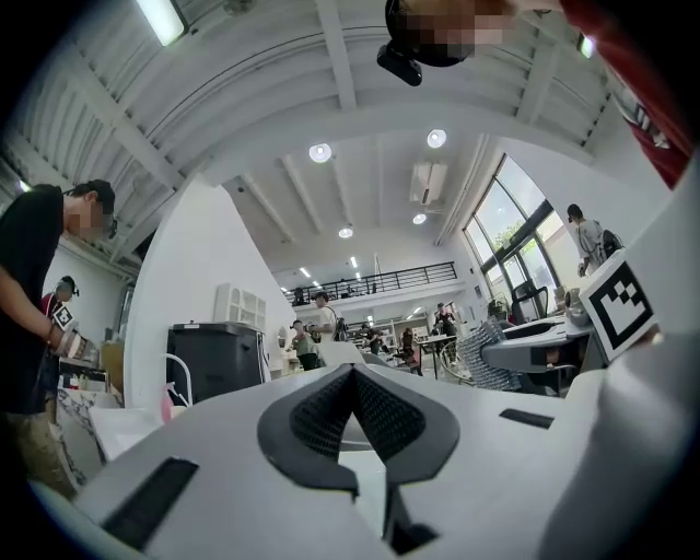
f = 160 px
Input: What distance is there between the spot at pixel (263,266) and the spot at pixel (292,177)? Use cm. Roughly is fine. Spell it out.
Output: Three hundred thirty-three centimetres.
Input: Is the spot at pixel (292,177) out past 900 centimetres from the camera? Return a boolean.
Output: False
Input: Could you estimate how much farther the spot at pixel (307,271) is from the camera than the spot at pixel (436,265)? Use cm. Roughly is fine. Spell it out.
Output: One hundred thirty-nine centimetres.
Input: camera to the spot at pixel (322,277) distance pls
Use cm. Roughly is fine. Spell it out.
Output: Seven hundred ninety-nine centimetres.
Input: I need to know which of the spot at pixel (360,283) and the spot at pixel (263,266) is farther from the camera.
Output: The spot at pixel (360,283).
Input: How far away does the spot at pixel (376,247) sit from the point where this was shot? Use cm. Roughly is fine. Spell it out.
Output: Seven hundred one centimetres.
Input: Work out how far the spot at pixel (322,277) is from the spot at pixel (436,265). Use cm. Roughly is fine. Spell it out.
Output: Five hundred twenty-two centimetres.
